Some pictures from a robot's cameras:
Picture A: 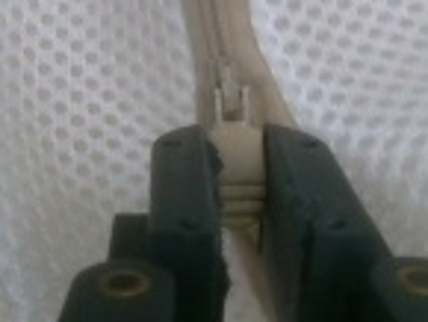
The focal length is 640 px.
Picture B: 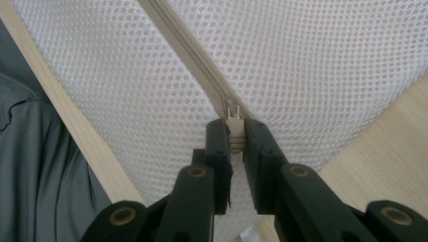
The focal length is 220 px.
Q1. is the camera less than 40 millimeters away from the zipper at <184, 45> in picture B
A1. nope

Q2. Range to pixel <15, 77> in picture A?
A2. 121 millimeters

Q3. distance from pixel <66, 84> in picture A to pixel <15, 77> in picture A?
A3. 11 millimeters

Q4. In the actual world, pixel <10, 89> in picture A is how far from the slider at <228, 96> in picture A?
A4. 43 millimeters

